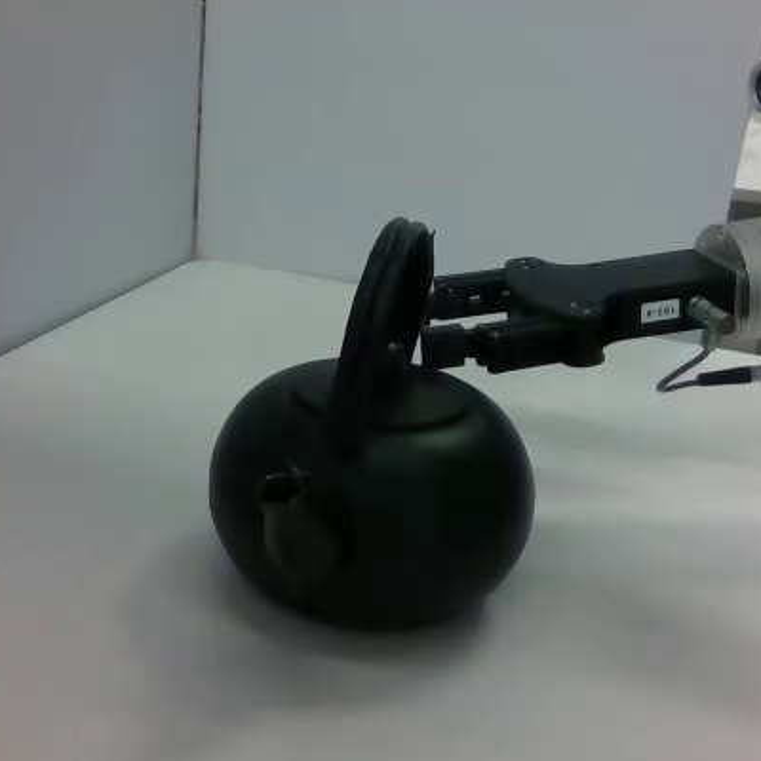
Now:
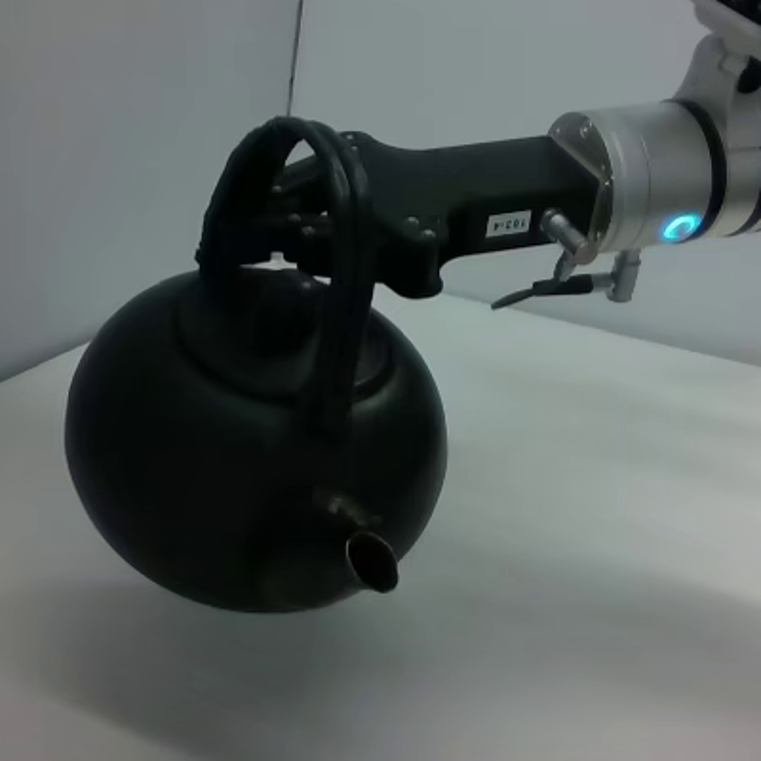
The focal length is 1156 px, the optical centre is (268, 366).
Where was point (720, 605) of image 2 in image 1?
[622, 578]
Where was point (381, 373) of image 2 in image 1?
moved
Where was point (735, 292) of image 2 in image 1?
hidden
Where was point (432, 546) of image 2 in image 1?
hidden
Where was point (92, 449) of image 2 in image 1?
moved
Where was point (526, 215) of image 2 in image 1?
moved
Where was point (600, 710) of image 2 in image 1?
[504, 686]
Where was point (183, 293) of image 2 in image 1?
moved
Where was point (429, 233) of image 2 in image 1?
moved
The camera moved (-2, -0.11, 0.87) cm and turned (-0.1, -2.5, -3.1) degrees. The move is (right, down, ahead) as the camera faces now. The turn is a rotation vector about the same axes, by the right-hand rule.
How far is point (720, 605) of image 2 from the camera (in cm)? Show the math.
Match in image 1: (622, 578)
Lens distortion: small
Corrected for the turn = (622, 578) rotated by (0.1, 2.5, 3.1) degrees = (666, 599)
Parallax in x = 666 - 720 = -54 px
Pixels from centre = 666 - 268 = 398 px
Depth = (focal length * move right - pixels from centre * move ahead) / parallax = (1156 * (-2) - 398 * 0.87) / (-54) = (-2312 - 346.26) / (-54) = -2658.26 / (-54) = 49.2 cm
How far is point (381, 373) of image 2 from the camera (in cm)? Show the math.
Match in image 1: it moved, so can't triangulate
Estimated depth: about 35.1 cm
